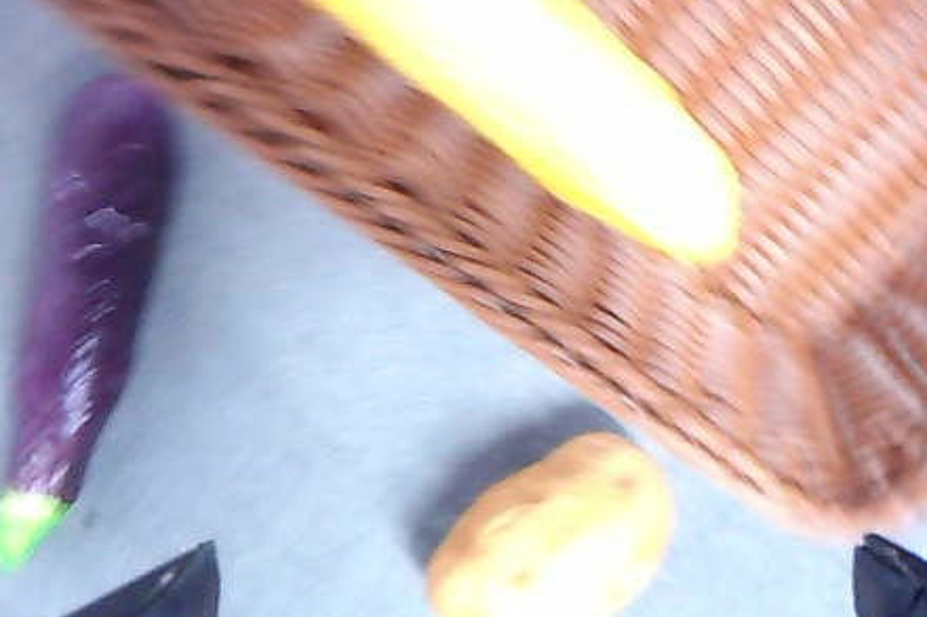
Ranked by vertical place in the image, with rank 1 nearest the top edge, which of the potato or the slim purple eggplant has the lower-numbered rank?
the slim purple eggplant
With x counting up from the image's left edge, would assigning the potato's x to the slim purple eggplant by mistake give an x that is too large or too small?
too large
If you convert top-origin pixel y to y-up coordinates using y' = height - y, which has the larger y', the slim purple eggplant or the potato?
the slim purple eggplant
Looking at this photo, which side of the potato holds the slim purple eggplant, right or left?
left
